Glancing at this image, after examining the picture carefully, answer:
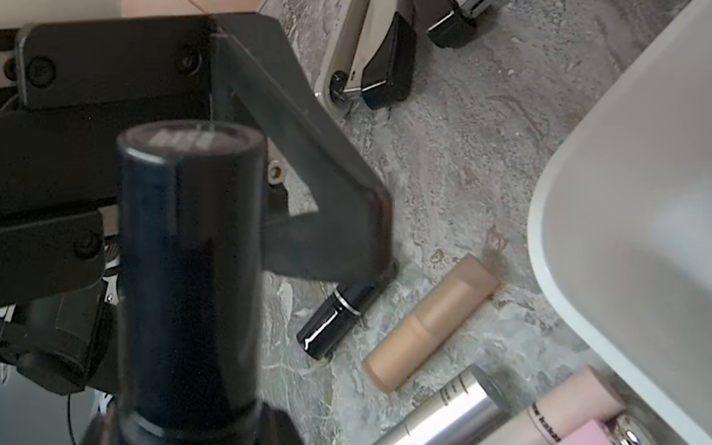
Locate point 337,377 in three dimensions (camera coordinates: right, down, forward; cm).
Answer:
(-1.6, 8.7, 39.1)

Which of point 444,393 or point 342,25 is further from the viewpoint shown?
point 342,25

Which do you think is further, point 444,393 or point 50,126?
point 444,393

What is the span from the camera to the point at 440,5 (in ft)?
1.327

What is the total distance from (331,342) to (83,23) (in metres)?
0.293

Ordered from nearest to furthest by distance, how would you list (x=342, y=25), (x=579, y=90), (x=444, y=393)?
(x=444, y=393) → (x=579, y=90) → (x=342, y=25)

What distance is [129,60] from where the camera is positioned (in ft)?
0.450

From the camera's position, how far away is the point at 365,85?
42.6cm

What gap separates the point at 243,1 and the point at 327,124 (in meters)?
0.617

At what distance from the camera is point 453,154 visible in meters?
0.392

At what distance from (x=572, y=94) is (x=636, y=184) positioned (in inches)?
3.29

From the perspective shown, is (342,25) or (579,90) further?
(342,25)

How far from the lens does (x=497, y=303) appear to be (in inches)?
13.39

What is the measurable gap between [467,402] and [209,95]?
0.686ft

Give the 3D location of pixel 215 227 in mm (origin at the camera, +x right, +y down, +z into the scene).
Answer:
(-17, 1, 72)

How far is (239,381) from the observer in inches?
3.15

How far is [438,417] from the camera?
321 millimetres

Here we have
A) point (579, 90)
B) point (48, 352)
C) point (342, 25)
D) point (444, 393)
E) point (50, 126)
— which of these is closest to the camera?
point (50, 126)

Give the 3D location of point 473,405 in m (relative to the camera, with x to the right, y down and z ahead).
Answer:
(0.049, 0.076, 0.314)

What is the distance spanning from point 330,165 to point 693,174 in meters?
0.215

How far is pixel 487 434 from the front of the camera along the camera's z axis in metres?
0.322

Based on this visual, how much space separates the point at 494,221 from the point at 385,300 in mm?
79

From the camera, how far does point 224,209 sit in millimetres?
72
